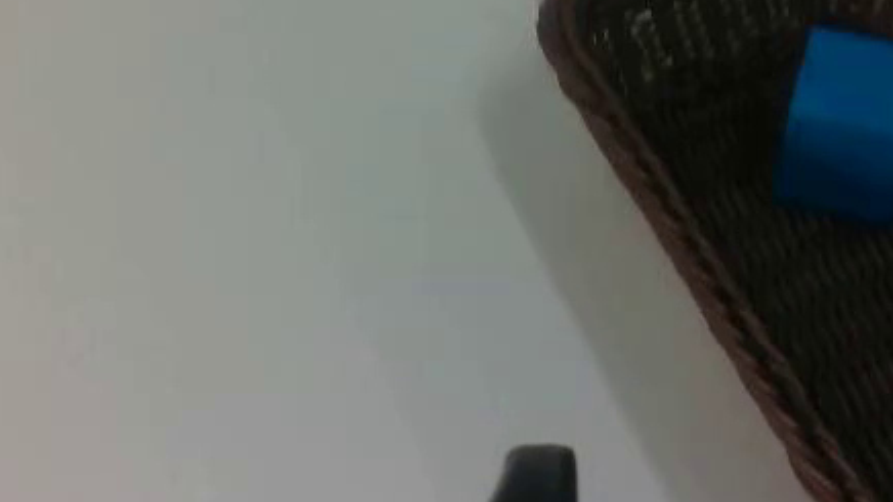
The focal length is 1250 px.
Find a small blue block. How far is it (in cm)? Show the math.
Position in the image: (863, 97)
Opposite edges: (838, 211), (876, 39)
Apparent size = √((876 − 838)² + (211 − 39)²) = 176 px
True size ≈ 6.7 cm
Depth = focal length × true size / apparent size = 1250 × 6.7 / 176 = 47.6 cm
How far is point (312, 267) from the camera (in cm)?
50.0
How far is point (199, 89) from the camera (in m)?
0.572
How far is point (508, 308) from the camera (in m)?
0.483
